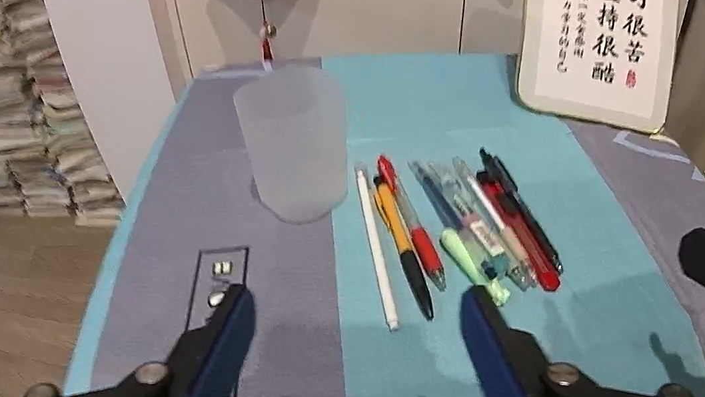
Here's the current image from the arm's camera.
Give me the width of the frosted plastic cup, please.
7.0cm
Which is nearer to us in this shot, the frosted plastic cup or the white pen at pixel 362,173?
the frosted plastic cup
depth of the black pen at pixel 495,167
34.4cm
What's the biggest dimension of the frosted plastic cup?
11.5cm
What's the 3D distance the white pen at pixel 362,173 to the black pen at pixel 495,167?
11.6cm
